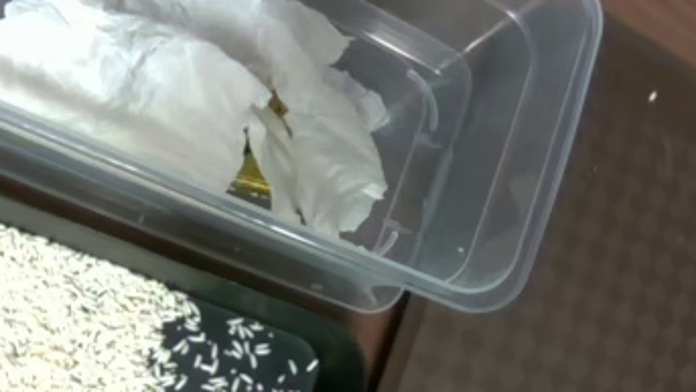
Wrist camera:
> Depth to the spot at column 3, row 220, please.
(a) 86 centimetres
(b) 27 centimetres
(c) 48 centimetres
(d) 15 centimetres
b
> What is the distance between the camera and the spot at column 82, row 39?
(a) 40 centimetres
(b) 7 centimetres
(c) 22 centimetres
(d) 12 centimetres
c
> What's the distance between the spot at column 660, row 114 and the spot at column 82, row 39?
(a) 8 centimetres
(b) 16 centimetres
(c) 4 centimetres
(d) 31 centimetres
d
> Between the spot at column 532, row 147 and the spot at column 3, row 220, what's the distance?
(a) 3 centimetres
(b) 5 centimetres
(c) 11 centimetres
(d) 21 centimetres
d
